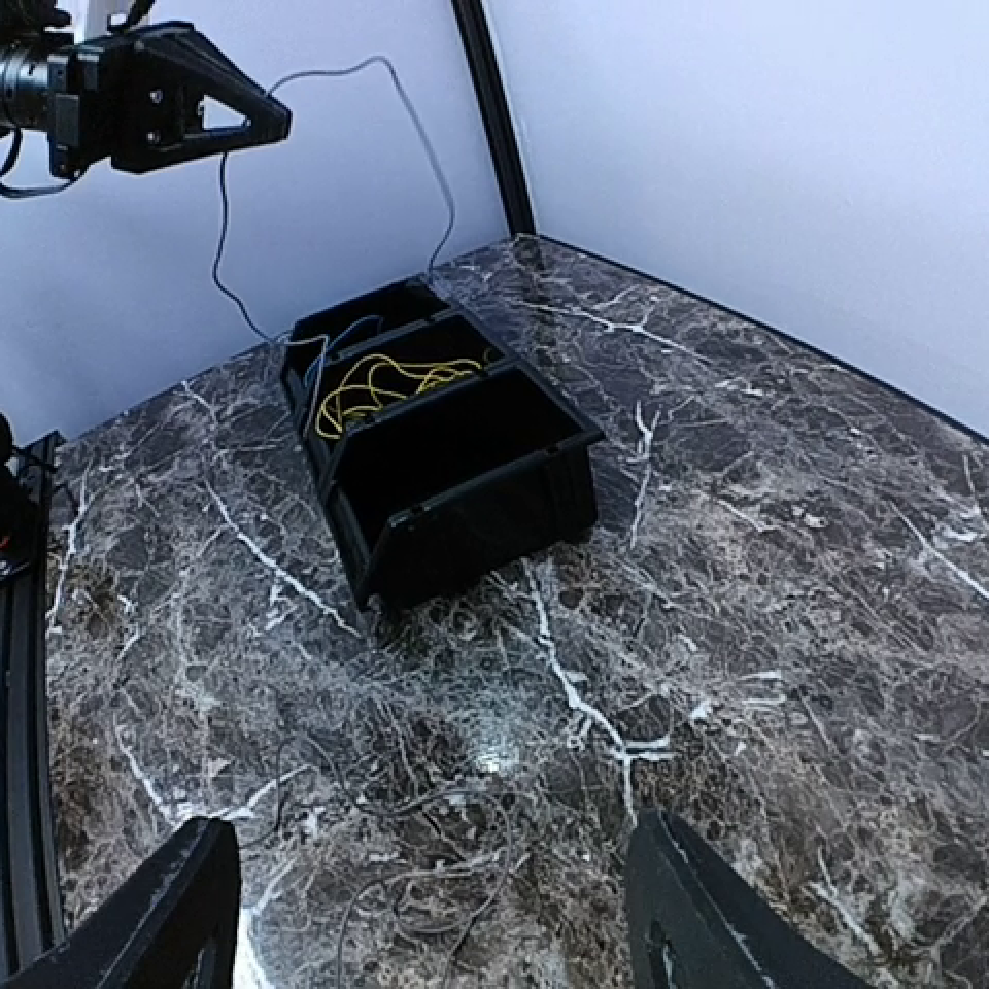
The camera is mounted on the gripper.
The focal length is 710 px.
Along the tool axis, the tray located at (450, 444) sits beyond the tool tip by 42.5 cm.
To be in line with the tray, the fingertips should slide 1.3 cm right.
